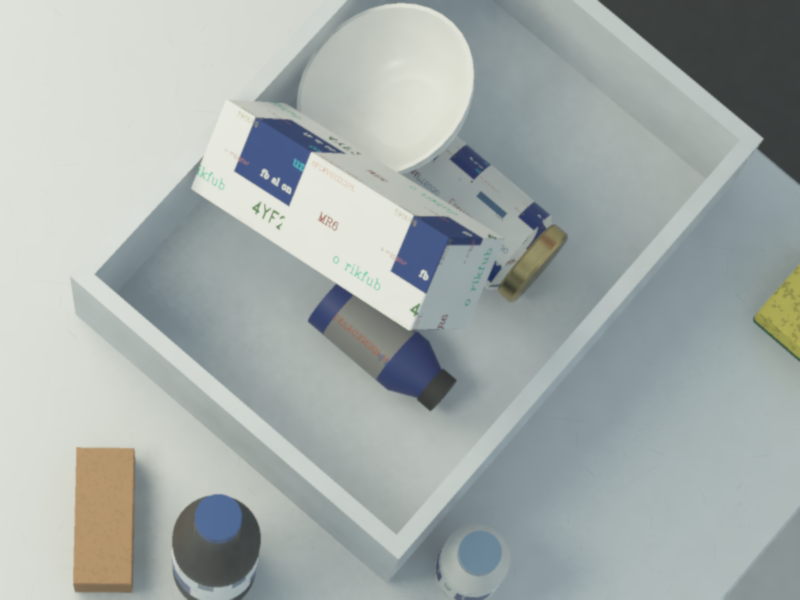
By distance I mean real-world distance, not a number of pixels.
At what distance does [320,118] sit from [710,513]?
405 mm

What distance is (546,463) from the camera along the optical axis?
86.08 inches

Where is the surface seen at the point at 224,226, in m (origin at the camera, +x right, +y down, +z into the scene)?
(-0.129, -0.054, 2.207)

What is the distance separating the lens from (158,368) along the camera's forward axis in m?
2.116

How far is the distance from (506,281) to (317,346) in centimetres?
14.9

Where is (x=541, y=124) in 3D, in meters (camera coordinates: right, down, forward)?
(0.106, -0.131, 2.242)

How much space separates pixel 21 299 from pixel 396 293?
1.084ft

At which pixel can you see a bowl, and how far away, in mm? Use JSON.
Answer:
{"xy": [391, 84], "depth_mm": 2172}

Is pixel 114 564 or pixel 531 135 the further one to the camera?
pixel 531 135

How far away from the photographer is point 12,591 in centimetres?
213.7

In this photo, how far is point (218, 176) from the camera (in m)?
2.089

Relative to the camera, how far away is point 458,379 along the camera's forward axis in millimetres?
2193

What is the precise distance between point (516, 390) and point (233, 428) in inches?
8.93

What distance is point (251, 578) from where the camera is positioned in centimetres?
209.1

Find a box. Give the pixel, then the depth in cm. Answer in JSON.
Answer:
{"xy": [347, 215], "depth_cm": 202.5}

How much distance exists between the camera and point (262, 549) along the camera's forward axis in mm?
2157

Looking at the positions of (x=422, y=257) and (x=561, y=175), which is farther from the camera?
(x=561, y=175)

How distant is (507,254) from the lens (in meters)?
2.148
